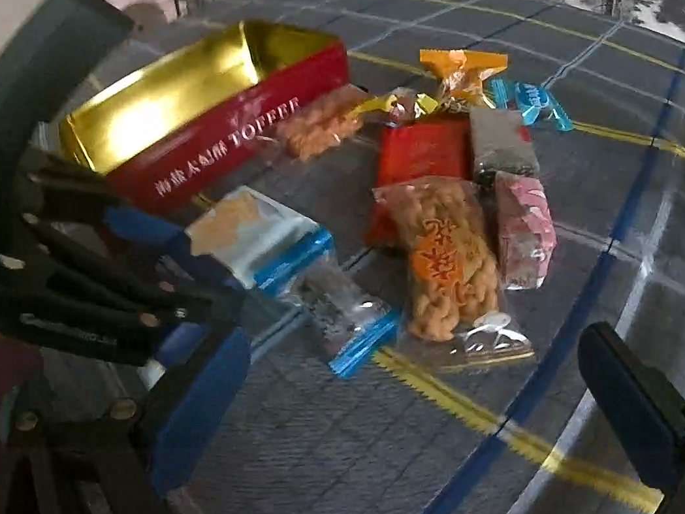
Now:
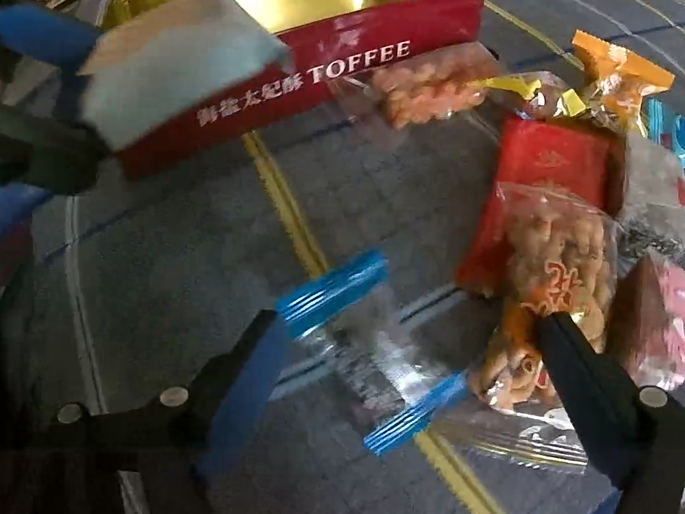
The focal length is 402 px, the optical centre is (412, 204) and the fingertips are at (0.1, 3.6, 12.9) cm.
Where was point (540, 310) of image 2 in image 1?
[432, 252]
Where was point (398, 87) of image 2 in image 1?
[296, 132]
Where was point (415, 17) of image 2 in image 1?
[297, 78]
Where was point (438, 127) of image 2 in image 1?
[333, 152]
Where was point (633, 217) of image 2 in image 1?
[485, 162]
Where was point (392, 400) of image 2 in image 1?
[345, 328]
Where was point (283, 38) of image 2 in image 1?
[202, 119]
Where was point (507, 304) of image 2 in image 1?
[407, 255]
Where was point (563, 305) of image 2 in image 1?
[448, 244]
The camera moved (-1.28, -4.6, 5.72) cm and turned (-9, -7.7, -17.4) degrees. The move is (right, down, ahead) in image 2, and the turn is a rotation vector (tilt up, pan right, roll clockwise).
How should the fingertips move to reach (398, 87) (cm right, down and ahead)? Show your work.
Match in image 1: (296, 132)
Lens distortion: small
Without the rotation = (296, 132) rotated by (9, 7.7, 17.4) degrees = (385, 43)
Disparity in y = 43 - 87 = -44 px
Pixels from centre = 43 - 204 = -161 px
Depth = (focal length * move down - pixels from centre * move ahead) / disparity = (402 * (-4.6) - (-161) * 5.72) / (-44) = (-1849.2 - (-920.92)) / (-44) = -928.28 / (-44) = 21.1 cm
Right of the camera ≈ -0.7 cm
Down from the camera ≈ -6.3 cm
Offset = (right, down, depth) - fingertips = (-0.7, -6.3, 21.1) - (0.1, 3.6, 12.9) = (-0.8, -9.9, 8.2) cm
Between the fingers? no
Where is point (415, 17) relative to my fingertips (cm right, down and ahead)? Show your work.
Match in image 1: (297, 78)
Lens distortion: large, but it has little effect on this depth
Without the rotation = (297, 78) rotated by (9, 7.7, 17.4) degrees = (401, -13)
Disparity in y = -13 - 17 = -30 px
Pixels from centre = -13 - 204 = -217 px
Depth = (focal length * move down - pixels from centre * move ahead) / disparity = (402 * (-4.6) - (-217) * 5.72) / (-30) = (-1849.2 - (-1241.24)) / (-30) = -607.96 / (-30) = 20.3 cm
Right of the camera ≈ 0.2 cm
Down from the camera ≈ -10.3 cm
Offset = (right, down, depth) - fingertips = (0.2, -10.3, 20.3) - (0.1, 3.6, 12.9) = (0.1, -13.9, 7.4) cm
Between the fingers? no
